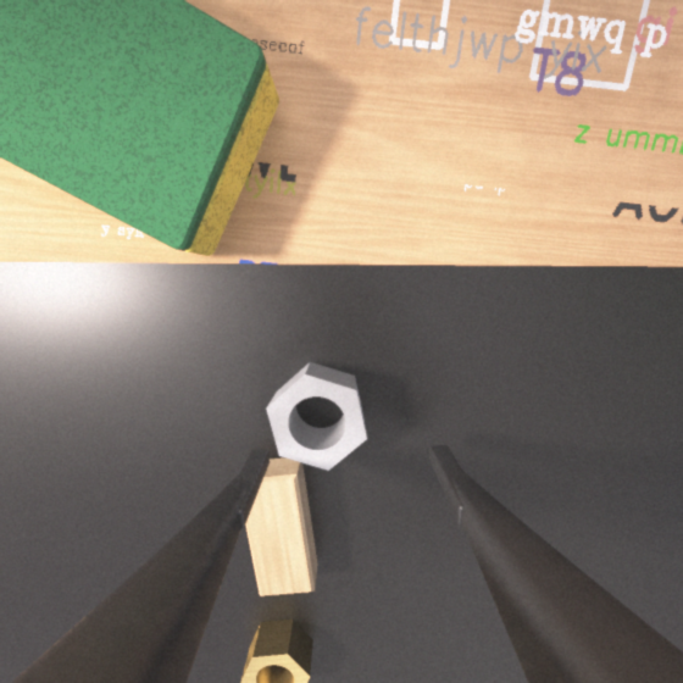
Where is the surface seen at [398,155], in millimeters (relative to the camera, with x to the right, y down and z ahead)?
(24, -79, 129)

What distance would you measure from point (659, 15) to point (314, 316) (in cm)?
18.1

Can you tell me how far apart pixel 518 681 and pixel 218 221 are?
0.300 m

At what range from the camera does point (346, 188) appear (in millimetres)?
132

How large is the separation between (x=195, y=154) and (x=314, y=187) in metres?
0.047

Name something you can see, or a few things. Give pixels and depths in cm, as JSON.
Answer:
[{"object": "sponge", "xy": [134, 110], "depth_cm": 10.2}, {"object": "nut", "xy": [314, 438], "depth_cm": 13.9}, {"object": "block", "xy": [283, 532], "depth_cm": 14.1}]

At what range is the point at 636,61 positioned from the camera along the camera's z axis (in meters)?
0.122

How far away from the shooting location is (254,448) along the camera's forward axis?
0.152m

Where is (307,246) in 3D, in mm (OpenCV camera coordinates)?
(-15, -43, 136)

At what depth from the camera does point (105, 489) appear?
15.8 cm

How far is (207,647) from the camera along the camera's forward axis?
0.176 metres

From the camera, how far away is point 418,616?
0.560ft

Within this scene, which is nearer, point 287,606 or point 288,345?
point 288,345

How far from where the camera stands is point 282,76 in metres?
0.124

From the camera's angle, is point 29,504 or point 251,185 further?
point 29,504

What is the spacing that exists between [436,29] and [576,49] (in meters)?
0.057

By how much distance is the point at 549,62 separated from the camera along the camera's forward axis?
0.122m
